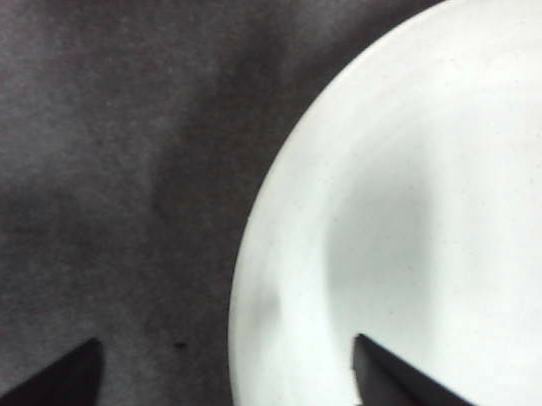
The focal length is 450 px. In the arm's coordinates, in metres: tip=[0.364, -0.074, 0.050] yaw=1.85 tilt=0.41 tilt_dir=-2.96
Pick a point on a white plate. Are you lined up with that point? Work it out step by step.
White plate: pixel (394, 230)
Where the gripper would land: (232, 347)
Offset right in the image ~ 0.053 m
Offset up in the image ~ 0.034 m
Image right, in the arm's axes = (cos(yaw), sin(yaw)) = (cos(1.85), sin(1.85)) = (-0.276, 0.961)
Image up, in the arm's axes = (-sin(yaw), cos(yaw)) = (-0.961, -0.276)
Move = offset right * image right + offset up * image up = 0.053 * (-0.276, 0.961) + 0.034 * (-0.961, -0.276) = (-0.047, 0.042) m
Target = tip + move = (0.364, -0.074) + (-0.047, 0.042) = (0.317, -0.032) m
Distance to move = sqrt((-0.047)**2 + 0.042**2) = 0.063 m
Lined up (within 0.02 m)? 0.063 >= 0.02, so no
